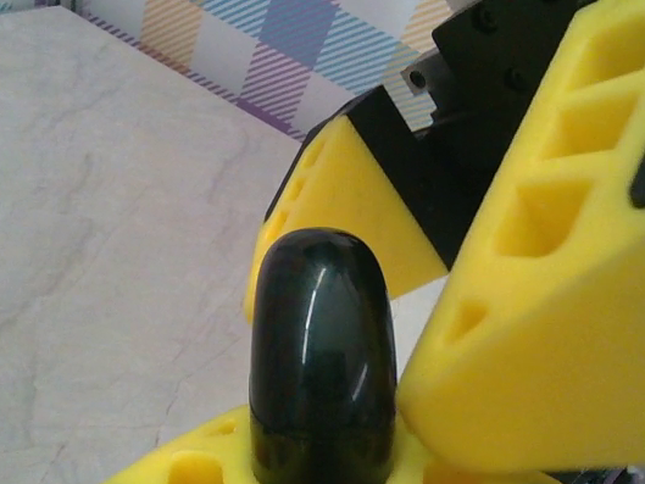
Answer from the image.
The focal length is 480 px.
| the black charging case at (323, 366) / point (94, 418) distance | 293 millimetres |
| more remote of point (237, 211) and the black charging case at (323, 366) | point (237, 211) |
| measured depth of point (238, 16) | 662 millimetres |
